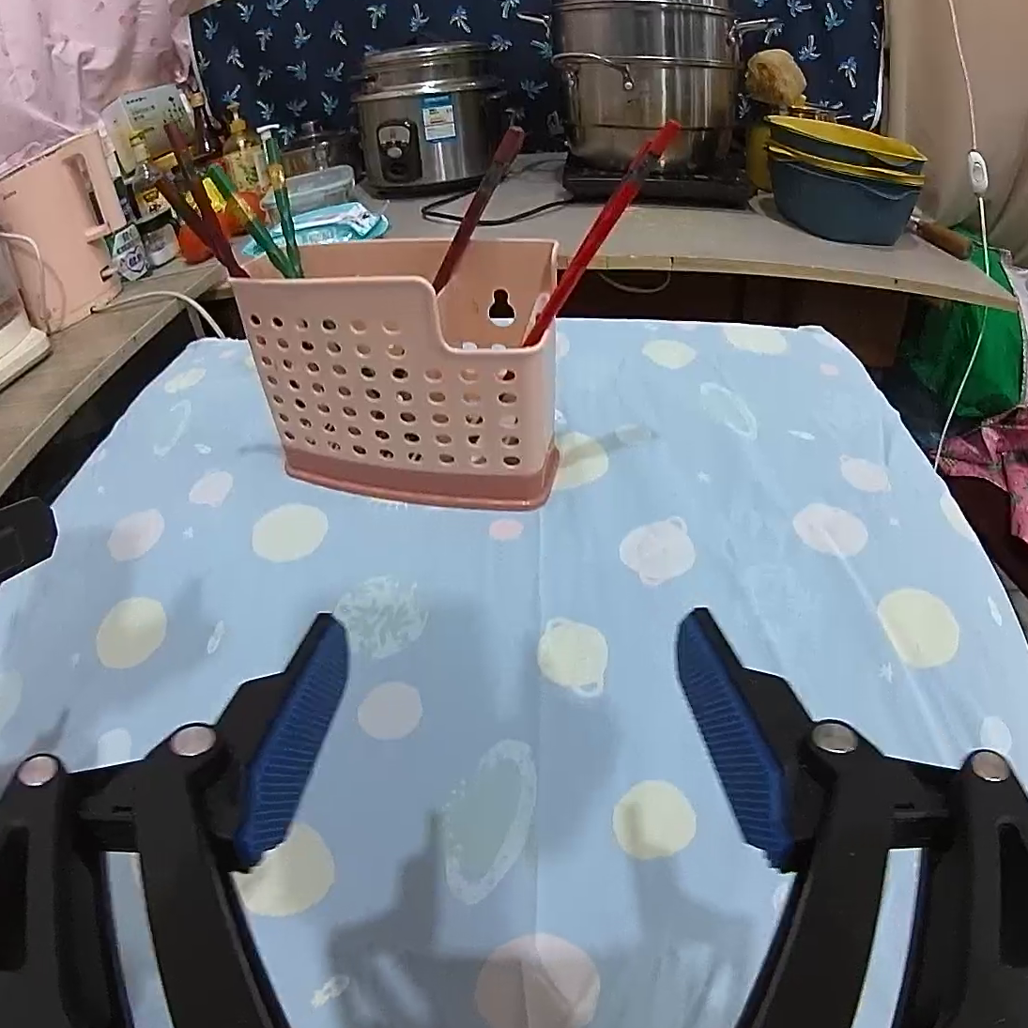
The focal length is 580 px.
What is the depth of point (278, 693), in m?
0.083
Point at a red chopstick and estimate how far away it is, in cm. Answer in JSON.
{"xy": [600, 223], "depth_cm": 27.1}
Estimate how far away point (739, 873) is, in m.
0.179
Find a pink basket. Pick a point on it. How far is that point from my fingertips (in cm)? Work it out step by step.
Where the fingertips would meet: at (517, 636), depth ≈ 12.9 cm
Pink basket: at (406, 393), depth ≈ 31.7 cm
Forward = object depth - fingertip depth = 31.7 - 12.9 = 18.8 cm
Right of the fingertips ≈ -6.0 cm
Down from the fingertips ≈ -8.2 cm
Straight-line distance = √(forward² + right² + down²) = √(18.8² + (-6.0)² + (-8.2)²) = 21.4 cm
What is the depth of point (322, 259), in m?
0.334
